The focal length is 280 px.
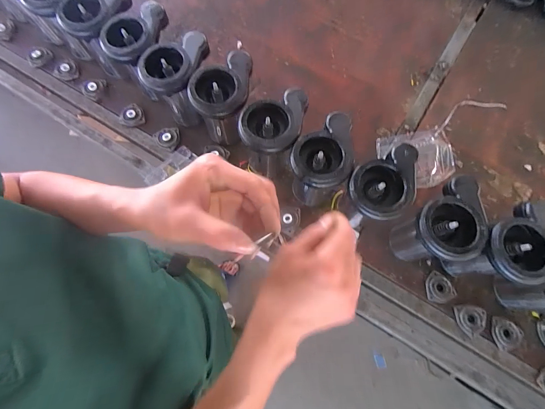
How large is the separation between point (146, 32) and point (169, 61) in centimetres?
9.2

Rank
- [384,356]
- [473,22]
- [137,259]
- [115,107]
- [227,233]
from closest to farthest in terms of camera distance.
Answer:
[227,233], [137,259], [115,107], [473,22], [384,356]

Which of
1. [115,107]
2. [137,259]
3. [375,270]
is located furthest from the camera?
[115,107]

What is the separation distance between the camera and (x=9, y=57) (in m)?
0.880

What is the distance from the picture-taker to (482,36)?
897 millimetres

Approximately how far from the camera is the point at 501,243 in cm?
52.5

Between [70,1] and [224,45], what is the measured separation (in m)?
0.390

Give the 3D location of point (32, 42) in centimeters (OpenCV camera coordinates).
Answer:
(-74.9, -50.6, 88.3)

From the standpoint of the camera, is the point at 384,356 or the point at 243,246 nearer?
the point at 243,246

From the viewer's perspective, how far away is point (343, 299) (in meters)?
0.258

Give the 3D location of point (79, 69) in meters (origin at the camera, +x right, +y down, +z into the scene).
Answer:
(-0.570, -0.398, 0.838)

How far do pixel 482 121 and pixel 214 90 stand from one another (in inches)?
29.17

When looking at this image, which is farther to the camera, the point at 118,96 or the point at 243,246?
the point at 118,96

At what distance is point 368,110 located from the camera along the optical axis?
80.2 centimetres

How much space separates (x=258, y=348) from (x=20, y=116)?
263.5 cm

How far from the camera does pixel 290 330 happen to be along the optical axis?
0.265 metres

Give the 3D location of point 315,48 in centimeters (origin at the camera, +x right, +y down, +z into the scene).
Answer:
(13.0, -47.6, 86.5)

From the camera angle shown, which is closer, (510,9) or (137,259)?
(137,259)

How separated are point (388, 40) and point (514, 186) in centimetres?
55.5

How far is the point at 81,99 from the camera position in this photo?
818 mm

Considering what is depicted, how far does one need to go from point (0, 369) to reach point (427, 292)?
2.378 ft

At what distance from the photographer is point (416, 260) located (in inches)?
27.07

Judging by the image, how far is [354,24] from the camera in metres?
0.894
